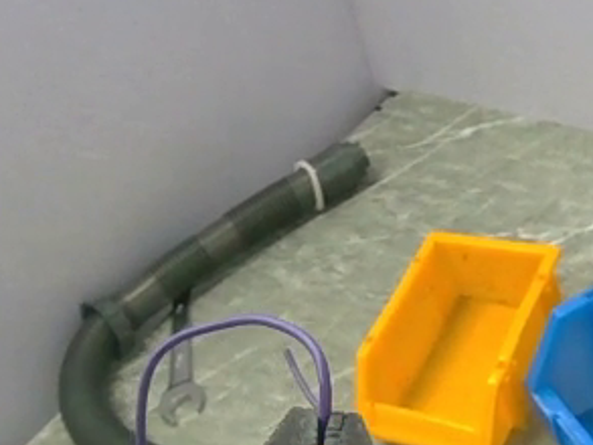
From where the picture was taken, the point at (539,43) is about 0.89 m away.
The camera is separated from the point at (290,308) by 0.87 m.
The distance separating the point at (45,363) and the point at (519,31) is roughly 0.59 m.
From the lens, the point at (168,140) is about 0.95 m away.
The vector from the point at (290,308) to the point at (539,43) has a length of 0.36 m.
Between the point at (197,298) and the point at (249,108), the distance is 0.23 m.
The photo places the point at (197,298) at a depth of 0.94 m.
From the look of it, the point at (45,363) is 0.91 m from the camera.
